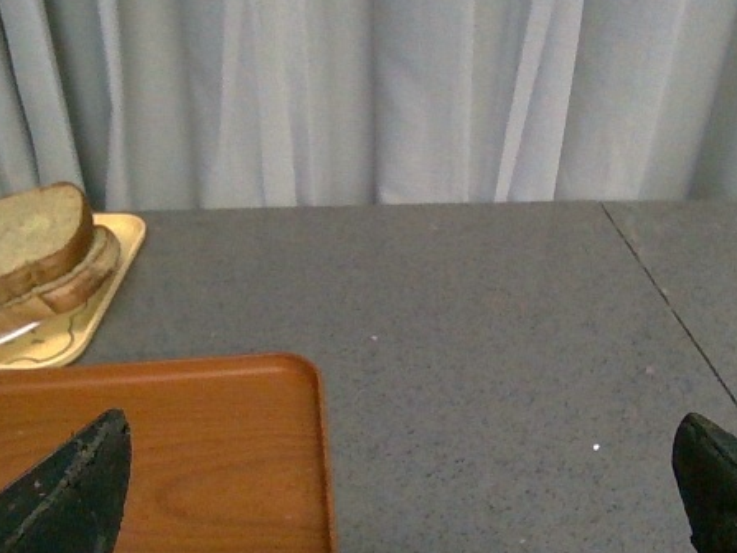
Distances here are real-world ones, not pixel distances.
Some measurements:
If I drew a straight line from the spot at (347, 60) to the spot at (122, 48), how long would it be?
206 millimeters.
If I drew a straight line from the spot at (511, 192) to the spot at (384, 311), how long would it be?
232 millimeters.
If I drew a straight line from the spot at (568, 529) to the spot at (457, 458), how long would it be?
75 millimeters.
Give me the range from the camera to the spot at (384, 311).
534 millimeters.
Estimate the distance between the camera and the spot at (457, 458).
405 millimeters.
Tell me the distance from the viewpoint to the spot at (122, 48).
592 millimeters.
